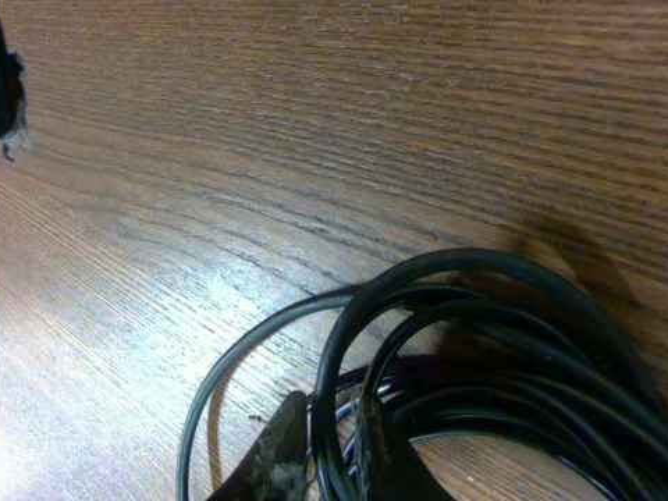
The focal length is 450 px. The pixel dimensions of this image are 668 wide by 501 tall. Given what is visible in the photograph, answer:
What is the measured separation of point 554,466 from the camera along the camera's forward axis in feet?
0.289

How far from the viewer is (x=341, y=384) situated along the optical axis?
0.367ft

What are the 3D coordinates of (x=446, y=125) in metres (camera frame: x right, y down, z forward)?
(0.023, -0.026, 0.092)

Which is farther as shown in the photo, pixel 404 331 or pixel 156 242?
pixel 156 242

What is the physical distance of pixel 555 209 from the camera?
8.3 cm

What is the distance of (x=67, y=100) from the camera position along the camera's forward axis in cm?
17.5

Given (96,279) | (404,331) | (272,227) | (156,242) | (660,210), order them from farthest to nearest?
(96,279), (156,242), (272,227), (404,331), (660,210)

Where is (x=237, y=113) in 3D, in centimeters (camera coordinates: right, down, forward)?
(-2.7, -3.8, 12.5)

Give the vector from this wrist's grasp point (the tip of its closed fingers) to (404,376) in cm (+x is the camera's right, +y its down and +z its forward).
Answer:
(1.6, -0.6, 0.6)

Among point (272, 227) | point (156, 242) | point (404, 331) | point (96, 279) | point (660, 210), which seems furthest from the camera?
point (96, 279)

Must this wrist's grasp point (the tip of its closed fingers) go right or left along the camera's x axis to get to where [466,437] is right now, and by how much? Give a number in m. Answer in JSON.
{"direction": "right", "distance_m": 0.029}

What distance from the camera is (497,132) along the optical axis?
8.7cm

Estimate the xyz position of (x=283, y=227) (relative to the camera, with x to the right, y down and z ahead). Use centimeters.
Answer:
(-1.3, -0.6, 12.1)

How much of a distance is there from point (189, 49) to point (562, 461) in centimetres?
13.9

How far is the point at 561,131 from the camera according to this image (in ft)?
0.265

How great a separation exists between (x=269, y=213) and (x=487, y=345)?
0.212 feet

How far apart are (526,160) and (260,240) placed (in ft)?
0.234

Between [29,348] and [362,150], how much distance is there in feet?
0.689

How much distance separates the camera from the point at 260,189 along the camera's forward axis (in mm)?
124

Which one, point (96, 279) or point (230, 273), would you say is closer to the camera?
point (230, 273)

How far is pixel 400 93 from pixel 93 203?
13.2cm

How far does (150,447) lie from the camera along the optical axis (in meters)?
0.171

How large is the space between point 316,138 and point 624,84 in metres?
0.064

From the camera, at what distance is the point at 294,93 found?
4.45 inches

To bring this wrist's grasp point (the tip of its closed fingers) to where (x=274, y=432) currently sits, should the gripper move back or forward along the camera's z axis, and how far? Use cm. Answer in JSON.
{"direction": "back", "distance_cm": 2.2}

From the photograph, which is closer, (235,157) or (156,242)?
(235,157)

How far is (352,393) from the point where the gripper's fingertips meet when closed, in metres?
0.016
